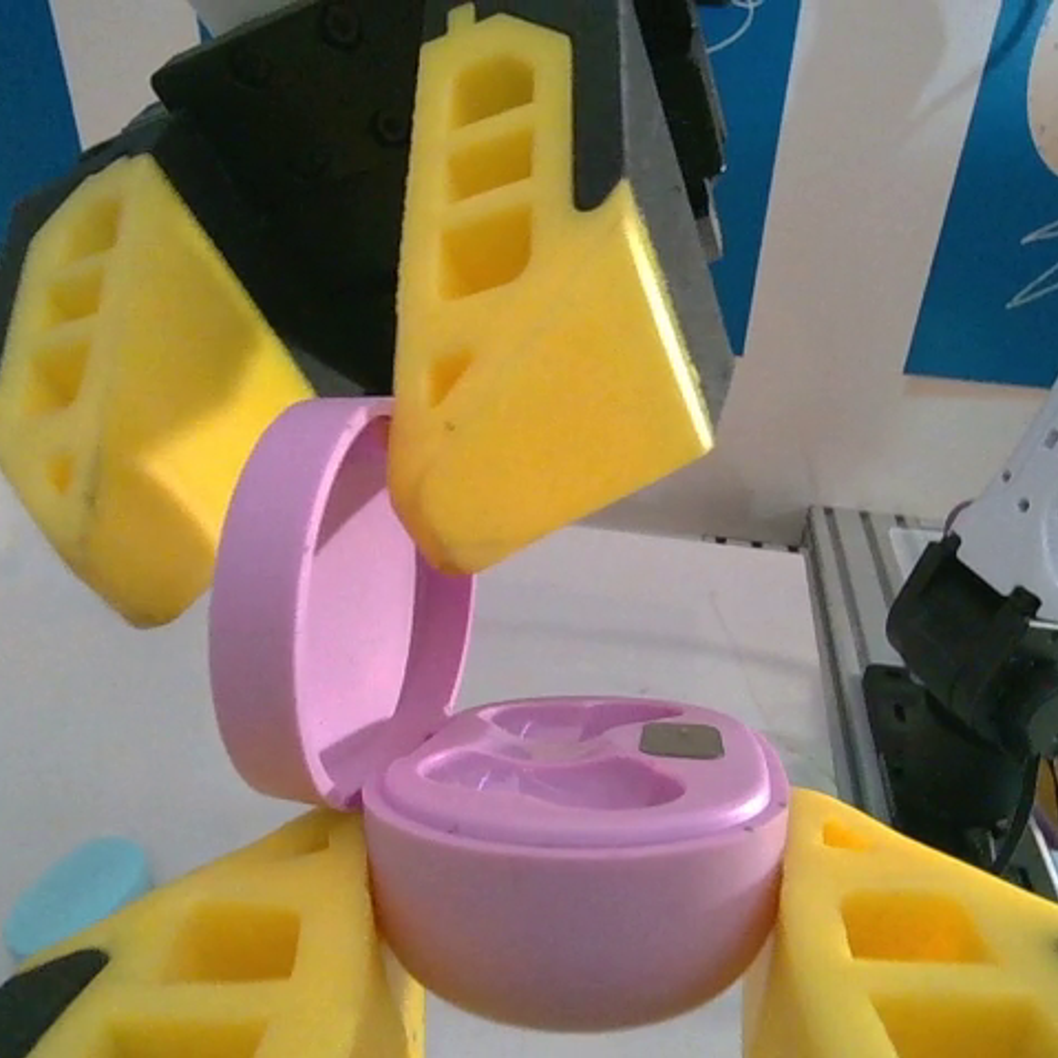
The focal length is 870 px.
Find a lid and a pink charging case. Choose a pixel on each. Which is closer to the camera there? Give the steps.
Lid: at (339, 635), depth: about 8.7 cm
Pink charging case: at (575, 851), depth: about 6.1 cm
Comparison: 6.1 < 8.7
Answer: pink charging case
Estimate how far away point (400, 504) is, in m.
0.079
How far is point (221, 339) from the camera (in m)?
0.127
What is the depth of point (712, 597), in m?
0.619
